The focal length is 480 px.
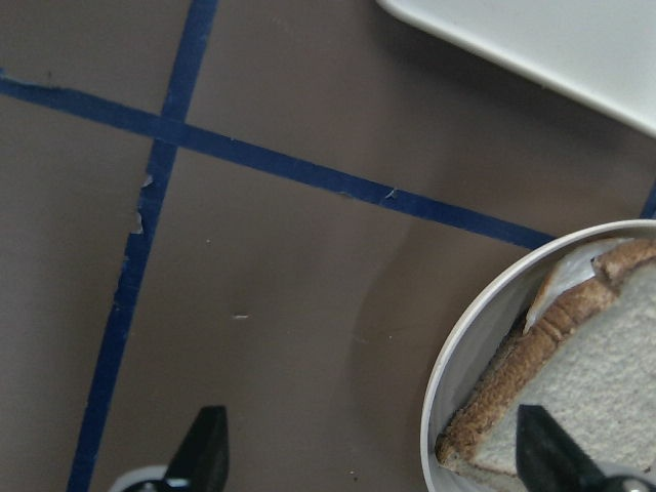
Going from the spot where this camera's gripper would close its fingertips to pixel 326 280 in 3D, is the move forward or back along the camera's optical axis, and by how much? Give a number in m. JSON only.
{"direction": "forward", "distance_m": 0.065}

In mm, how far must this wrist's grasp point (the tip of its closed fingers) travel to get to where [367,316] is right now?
78

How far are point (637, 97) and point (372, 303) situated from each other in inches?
6.39

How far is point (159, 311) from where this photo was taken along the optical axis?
0.214 m

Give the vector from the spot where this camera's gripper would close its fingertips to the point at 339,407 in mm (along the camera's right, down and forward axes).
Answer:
(-8, 25, 84)

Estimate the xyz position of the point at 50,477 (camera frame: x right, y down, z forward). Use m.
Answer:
(-0.133, 0.109, 0.225)

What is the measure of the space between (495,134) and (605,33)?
0.222 ft

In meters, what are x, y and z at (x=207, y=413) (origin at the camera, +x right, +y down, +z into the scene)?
(-0.036, 0.048, 0.139)

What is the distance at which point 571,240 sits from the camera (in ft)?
0.700

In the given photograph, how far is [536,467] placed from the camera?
131 millimetres

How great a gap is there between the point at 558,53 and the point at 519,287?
0.112 meters

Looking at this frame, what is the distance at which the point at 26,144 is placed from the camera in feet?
0.613

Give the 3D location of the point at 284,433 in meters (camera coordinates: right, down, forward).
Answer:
(-0.024, 0.095, 0.243)

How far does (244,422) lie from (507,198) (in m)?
0.171

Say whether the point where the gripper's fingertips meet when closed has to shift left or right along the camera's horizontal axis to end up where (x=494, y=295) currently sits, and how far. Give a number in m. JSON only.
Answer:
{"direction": "right", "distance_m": 0.061}

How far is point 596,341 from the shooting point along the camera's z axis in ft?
0.676

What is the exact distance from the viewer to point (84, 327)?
0.688ft

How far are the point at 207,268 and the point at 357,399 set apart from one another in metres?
0.103

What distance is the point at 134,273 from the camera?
0.681 feet

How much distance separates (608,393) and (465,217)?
104 millimetres

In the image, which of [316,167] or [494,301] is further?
[494,301]

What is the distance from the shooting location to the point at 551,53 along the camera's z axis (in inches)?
8.48

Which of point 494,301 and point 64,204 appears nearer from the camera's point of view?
point 64,204

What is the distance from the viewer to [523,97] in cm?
22.0

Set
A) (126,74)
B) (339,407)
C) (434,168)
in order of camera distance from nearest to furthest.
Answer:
(126,74) → (434,168) → (339,407)

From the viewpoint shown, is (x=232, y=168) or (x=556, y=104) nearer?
(x=232, y=168)

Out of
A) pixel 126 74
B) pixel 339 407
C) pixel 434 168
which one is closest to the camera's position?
pixel 126 74
